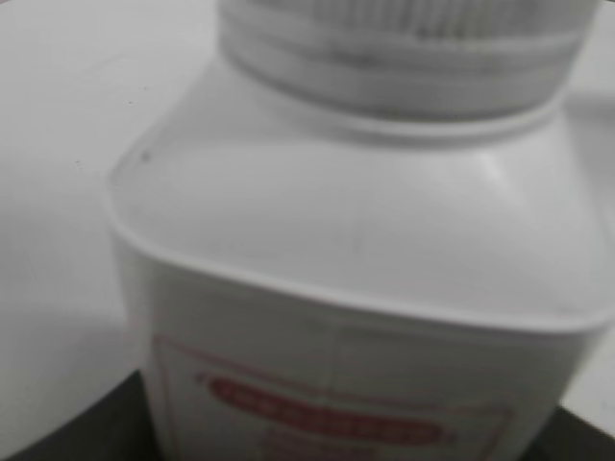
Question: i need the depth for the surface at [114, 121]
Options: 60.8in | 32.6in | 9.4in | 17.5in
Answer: 9.4in

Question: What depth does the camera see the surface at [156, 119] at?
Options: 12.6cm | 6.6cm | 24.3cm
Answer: 24.3cm

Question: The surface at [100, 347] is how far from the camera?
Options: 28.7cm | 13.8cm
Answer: 13.8cm

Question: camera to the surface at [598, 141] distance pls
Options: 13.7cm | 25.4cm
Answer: 25.4cm

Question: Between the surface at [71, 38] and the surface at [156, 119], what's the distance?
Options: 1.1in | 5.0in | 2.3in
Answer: 5.0in

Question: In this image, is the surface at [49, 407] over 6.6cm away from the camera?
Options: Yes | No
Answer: Yes

